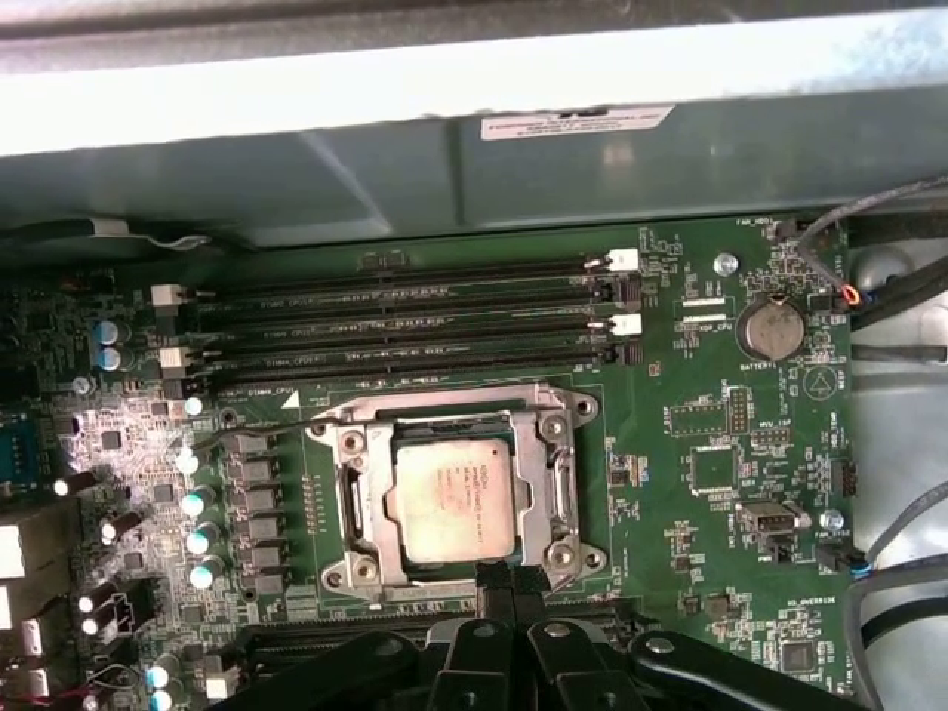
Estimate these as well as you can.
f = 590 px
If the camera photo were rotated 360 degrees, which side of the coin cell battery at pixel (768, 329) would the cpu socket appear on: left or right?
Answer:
left
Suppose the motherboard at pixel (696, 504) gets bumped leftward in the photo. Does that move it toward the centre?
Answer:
yes
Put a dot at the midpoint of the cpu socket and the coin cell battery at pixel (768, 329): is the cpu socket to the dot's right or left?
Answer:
left
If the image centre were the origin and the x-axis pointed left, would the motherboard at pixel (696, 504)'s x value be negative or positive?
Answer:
negative
